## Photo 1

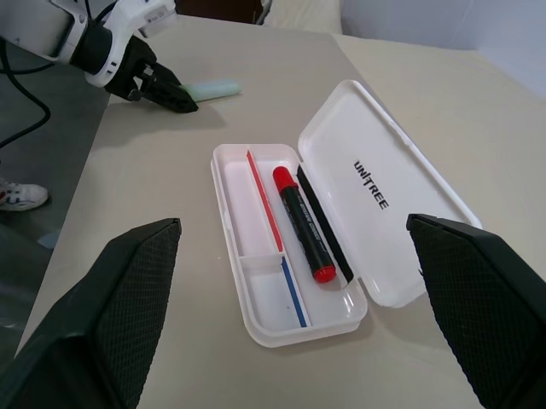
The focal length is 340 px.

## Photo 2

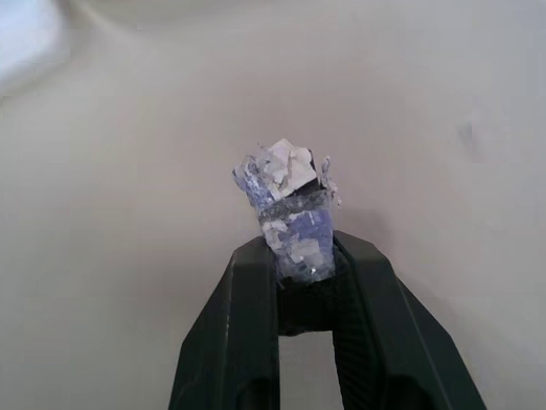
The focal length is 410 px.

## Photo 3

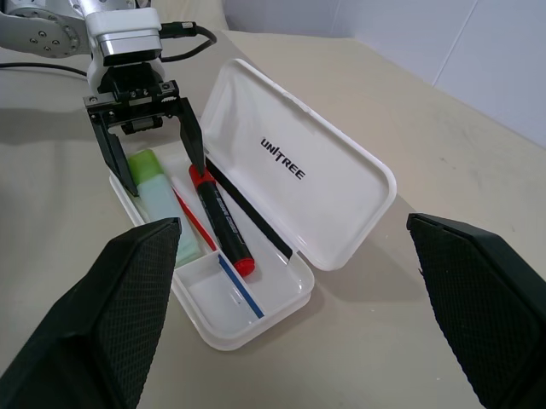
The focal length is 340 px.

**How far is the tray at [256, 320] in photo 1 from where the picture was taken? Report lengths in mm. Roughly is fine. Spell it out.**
Two hundred thirty-one millimetres.

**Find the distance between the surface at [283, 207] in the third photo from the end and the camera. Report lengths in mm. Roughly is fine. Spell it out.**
Three hundred nine millimetres.

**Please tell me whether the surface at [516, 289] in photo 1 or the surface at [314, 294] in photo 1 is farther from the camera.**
The surface at [314, 294] in photo 1.

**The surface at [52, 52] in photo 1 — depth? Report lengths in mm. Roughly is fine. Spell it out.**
Two hundred ninety-eight millimetres.

